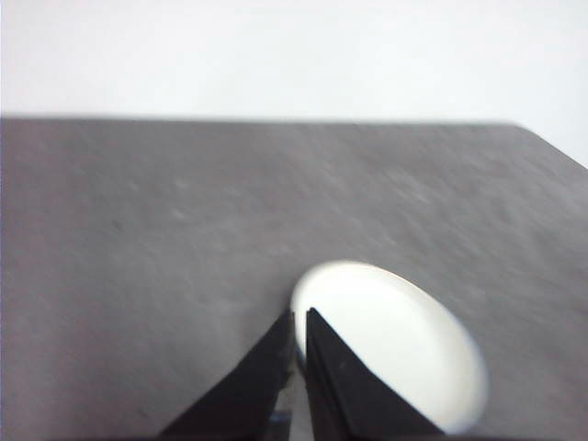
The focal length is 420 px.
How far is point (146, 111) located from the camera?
2.437 feet

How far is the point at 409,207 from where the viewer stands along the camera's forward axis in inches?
28.11

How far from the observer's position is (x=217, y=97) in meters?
0.78

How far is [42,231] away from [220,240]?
0.20m

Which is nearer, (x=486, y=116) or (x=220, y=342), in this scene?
(x=220, y=342)

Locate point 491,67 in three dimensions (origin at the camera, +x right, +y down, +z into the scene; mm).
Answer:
(459, -369, 1009)

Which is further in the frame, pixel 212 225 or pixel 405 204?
pixel 405 204

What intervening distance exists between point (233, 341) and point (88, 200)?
0.935 ft

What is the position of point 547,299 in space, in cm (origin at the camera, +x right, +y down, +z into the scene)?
(35.2, 11.2, 60.0)

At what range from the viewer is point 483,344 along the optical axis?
1.656 feet

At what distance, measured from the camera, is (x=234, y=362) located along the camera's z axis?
414 millimetres

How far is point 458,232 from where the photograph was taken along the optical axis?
26.99 inches

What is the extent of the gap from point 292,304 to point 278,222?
0.15m

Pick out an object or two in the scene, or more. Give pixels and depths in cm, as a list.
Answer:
- white plate (391, 344): 46.2 cm

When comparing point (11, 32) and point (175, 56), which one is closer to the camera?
point (11, 32)

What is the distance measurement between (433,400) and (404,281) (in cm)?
15.3

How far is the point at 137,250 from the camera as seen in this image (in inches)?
19.79

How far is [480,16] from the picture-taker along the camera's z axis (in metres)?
0.91
